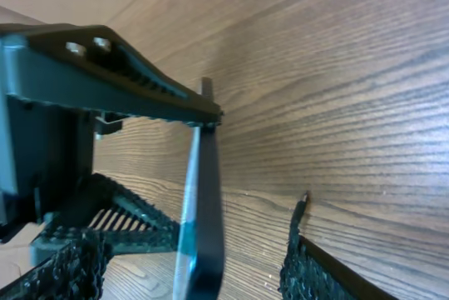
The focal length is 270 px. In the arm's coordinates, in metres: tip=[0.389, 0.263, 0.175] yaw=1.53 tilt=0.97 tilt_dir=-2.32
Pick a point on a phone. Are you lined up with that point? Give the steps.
Phone: at (201, 217)
Going straight down, the gripper lands at: (367, 213)
Offset right in the image ~ 0.015 m (measured in the arm's xy plane; from this camera angle, the point appears left of the landing spot)
Offset up in the image ~ 0.013 m
Image right, in the arm's axes = (cos(yaw), sin(yaw)) = (cos(1.53), sin(1.53)) = (0.041, 0.999)
Image up, in the arm's axes = (-sin(yaw), cos(yaw)) = (-0.999, 0.041)
Move = offset right * image right + offset up * image up = 0.015 * (0.041, 0.999) + 0.013 * (-0.999, 0.041) = (-0.012, 0.016) m
New position = tip + move = (0.389, 0.263) + (-0.012, 0.016) = (0.377, 0.279) m
Distance to move = sqrt((-0.012)**2 + 0.016**2) = 0.02000 m
Lined up (within 0.02 m)? 0.02000 >= 0.02, so no
